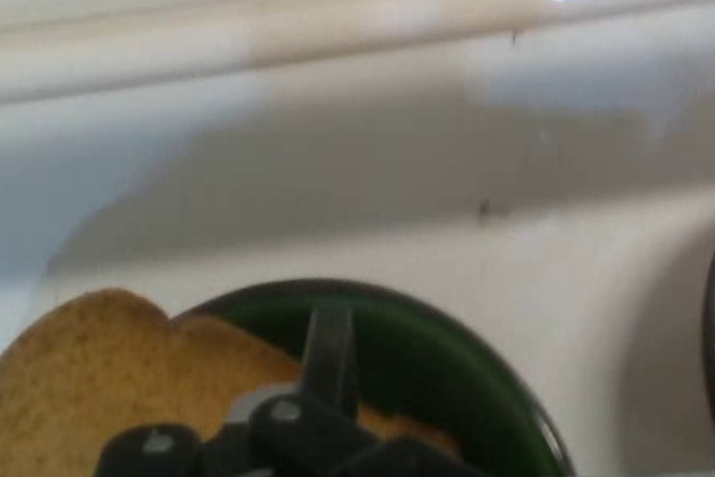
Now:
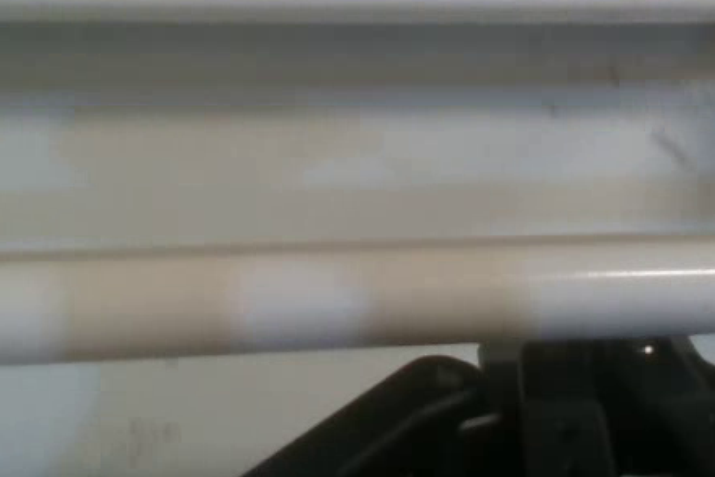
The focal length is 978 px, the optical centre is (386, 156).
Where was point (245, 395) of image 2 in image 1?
out of view
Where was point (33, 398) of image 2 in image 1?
out of view
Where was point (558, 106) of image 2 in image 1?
out of view
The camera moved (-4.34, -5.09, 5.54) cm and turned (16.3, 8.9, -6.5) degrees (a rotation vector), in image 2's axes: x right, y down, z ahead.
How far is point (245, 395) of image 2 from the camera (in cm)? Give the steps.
Same point in image 1: out of view, so can't triangulate
Depth ≈ 33.9 cm
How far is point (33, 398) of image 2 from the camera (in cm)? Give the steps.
Same point in image 1: out of view, so can't triangulate
Depth ≈ 33.4 cm
